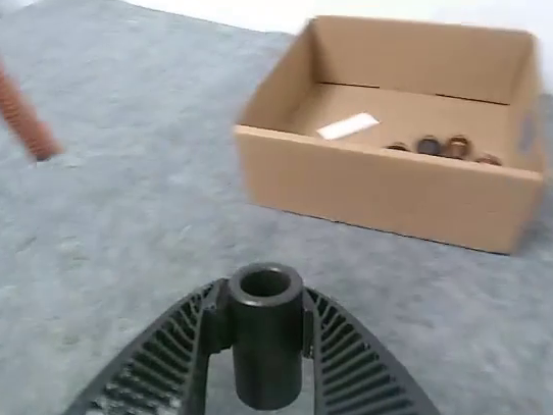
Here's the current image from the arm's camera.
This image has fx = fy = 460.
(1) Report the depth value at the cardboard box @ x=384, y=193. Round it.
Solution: about 12 in
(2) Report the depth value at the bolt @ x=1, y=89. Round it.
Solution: about 5 in
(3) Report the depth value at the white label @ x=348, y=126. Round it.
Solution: about 16 in
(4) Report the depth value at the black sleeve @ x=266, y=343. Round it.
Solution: about 5 in
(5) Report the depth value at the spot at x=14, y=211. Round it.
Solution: about 14 in
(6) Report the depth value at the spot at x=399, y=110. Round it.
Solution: about 17 in
